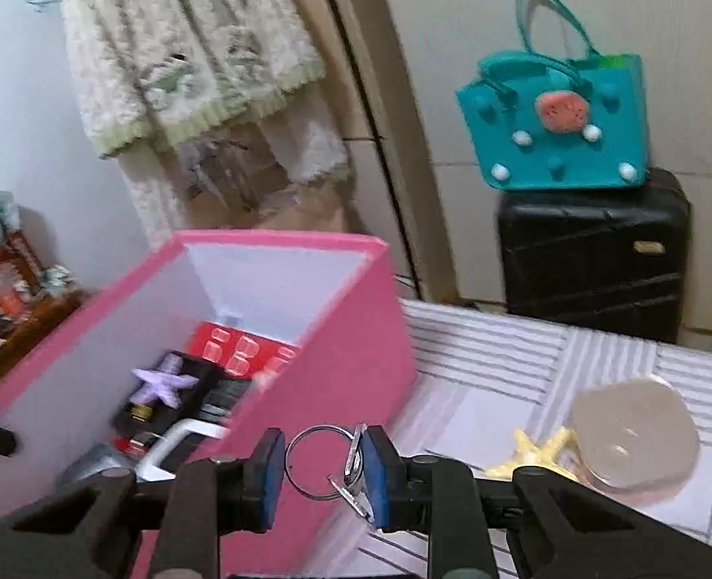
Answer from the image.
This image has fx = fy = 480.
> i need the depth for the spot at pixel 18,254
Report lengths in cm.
113.8 centimeters
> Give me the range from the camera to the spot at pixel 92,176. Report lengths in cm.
138.1 centimeters
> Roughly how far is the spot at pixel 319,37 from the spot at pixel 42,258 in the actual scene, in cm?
105.0 centimeters
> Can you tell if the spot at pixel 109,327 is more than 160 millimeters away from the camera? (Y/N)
Y
